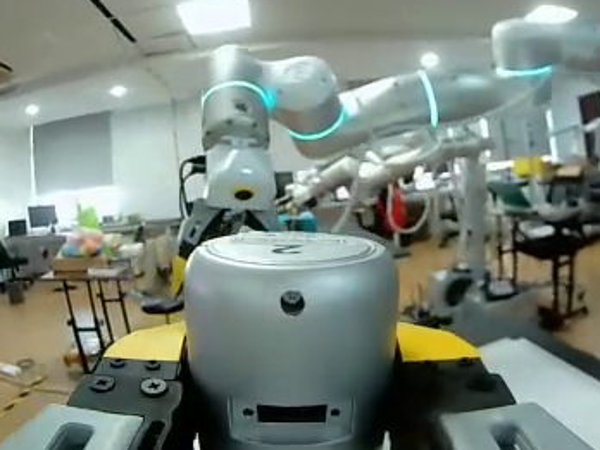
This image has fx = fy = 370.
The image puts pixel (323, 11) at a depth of 9.8 feet.
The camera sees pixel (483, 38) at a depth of 12.5 feet.
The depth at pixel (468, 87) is 1.7 feet.
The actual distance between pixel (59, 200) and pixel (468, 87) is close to 17.2 feet.
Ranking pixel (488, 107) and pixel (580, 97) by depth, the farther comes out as pixel (580, 97).
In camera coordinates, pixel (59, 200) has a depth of 14.1 feet.
